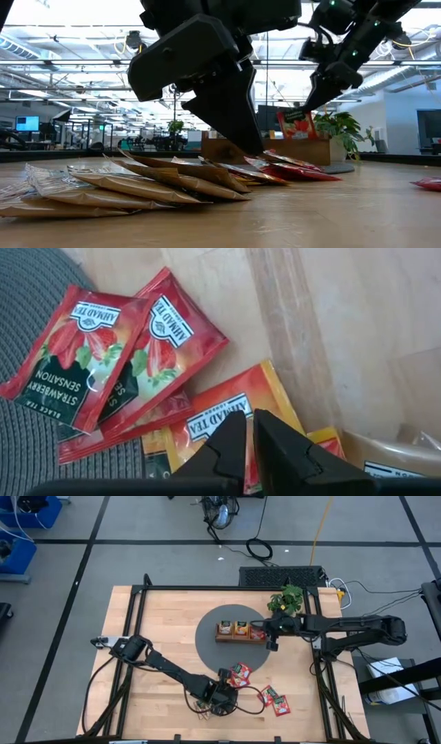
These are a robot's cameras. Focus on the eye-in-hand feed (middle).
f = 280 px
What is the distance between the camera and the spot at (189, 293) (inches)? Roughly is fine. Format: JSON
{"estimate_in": 6}
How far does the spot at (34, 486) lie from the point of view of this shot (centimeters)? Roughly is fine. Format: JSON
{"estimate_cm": 17}
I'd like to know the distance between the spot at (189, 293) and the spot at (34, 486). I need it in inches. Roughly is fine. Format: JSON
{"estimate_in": 6}
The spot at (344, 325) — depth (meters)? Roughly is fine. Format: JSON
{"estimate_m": 0.13}
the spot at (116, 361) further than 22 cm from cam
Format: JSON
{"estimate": false}
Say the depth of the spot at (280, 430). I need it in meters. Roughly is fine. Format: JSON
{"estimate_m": 0.08}
